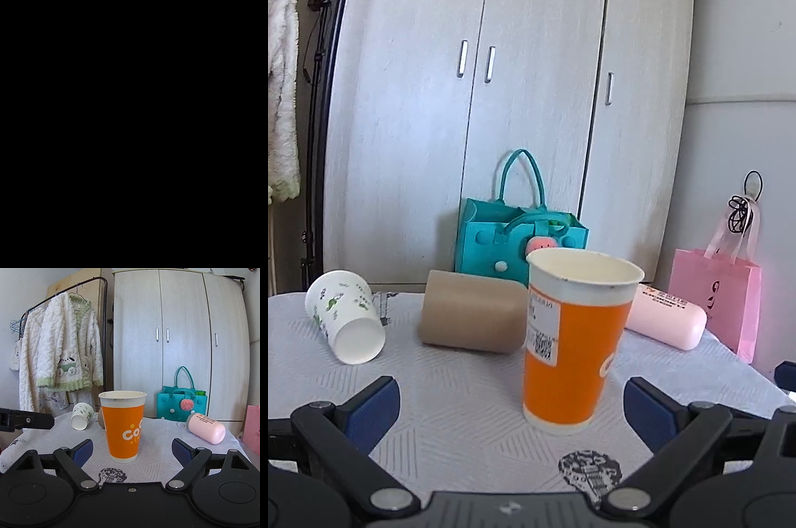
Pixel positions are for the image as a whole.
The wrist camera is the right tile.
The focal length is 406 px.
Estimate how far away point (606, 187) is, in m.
1.13
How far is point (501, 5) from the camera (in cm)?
84.7
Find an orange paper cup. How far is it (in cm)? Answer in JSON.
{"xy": [575, 344], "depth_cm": 26.8}
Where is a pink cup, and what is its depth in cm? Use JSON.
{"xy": [665, 318], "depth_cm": 47.1}
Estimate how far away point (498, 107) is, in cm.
95.2
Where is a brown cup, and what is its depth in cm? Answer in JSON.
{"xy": [472, 318], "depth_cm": 38.3}
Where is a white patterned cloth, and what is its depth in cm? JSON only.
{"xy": [447, 418], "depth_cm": 30.4}
